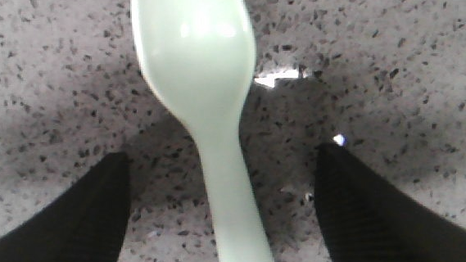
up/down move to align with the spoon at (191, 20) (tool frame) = 2 inches up
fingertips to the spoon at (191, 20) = 2 inches
